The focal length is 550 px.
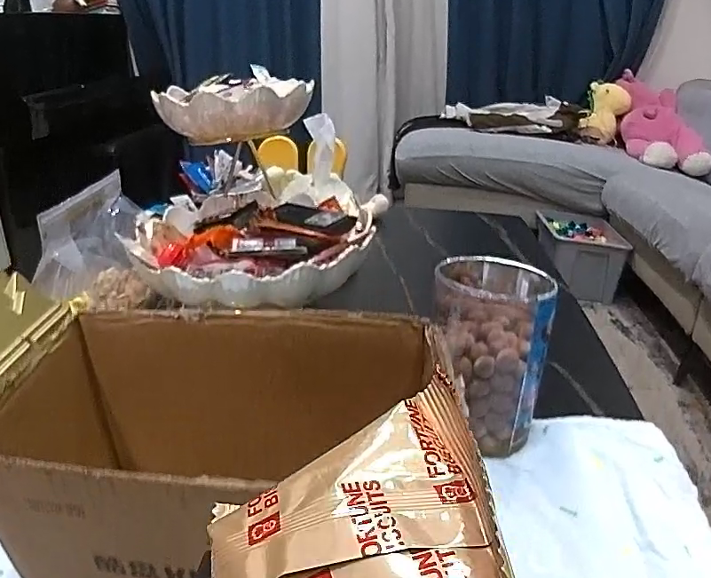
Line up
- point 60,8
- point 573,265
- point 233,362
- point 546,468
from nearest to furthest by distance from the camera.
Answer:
point 233,362 < point 546,468 < point 573,265 < point 60,8

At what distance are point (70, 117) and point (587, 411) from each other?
1.90 metres

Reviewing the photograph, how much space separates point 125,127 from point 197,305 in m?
1.98

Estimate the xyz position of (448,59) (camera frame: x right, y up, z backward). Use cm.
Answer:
(46.0, 114.4, -250.9)

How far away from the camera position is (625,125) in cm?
220.2

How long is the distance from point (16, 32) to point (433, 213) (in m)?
1.77

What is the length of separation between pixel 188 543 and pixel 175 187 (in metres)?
2.69

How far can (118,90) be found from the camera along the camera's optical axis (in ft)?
6.74

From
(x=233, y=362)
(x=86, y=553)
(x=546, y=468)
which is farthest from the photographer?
(x=546, y=468)

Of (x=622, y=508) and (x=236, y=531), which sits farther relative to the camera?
(x=622, y=508)

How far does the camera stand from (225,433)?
356 mm

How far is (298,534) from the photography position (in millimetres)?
82

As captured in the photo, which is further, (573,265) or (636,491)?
(573,265)

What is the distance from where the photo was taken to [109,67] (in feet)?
8.10

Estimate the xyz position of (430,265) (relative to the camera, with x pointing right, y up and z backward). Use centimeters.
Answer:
(11.3, 3.7, -82.2)

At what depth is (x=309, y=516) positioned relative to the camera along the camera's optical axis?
8.4 centimetres

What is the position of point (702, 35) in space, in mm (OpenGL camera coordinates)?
(1806, 1455, -2250)

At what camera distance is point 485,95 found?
8.344 ft

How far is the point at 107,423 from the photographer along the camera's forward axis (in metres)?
0.36

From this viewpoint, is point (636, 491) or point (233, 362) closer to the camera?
point (233, 362)

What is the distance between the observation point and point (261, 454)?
14.18 inches

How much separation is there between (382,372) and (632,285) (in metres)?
1.72

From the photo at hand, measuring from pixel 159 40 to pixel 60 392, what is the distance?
2709mm
